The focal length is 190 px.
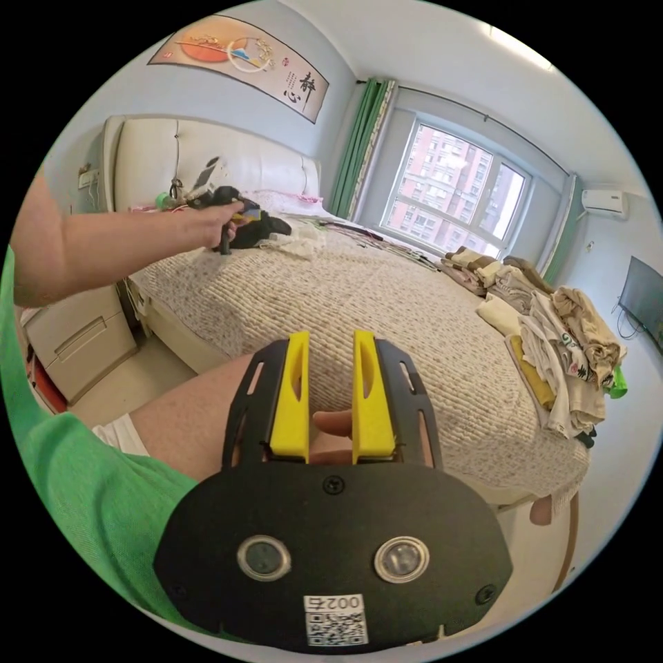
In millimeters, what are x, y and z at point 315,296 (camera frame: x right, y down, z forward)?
(-46, -100, 479)

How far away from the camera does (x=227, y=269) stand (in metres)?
0.488

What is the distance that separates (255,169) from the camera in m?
1.261

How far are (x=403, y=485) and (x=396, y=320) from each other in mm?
478

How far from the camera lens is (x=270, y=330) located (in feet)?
1.409

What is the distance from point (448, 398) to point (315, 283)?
44.7 centimetres

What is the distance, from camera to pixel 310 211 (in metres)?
1.928

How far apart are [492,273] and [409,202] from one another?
2.611m

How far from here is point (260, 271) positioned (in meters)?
0.513

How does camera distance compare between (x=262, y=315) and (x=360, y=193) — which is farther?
(x=360, y=193)

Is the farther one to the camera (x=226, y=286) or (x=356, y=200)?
(x=356, y=200)

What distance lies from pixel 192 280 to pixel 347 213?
3135mm

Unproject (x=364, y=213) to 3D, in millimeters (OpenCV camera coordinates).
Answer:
(524, -2149, 2991)

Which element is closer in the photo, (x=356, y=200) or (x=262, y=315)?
(x=262, y=315)

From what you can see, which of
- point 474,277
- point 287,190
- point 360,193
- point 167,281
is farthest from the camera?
point 360,193

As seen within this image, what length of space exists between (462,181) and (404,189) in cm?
107.6

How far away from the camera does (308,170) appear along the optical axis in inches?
77.25

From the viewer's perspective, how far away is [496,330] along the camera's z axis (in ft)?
2.259

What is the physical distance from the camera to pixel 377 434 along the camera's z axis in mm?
64

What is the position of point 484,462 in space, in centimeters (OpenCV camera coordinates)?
(42.0, 35.1, 37.4)

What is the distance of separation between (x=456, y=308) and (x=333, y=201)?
10.227ft

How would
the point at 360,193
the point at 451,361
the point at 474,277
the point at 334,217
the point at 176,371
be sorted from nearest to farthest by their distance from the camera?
1. the point at 451,361
2. the point at 176,371
3. the point at 474,277
4. the point at 334,217
5. the point at 360,193

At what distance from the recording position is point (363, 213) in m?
2.987
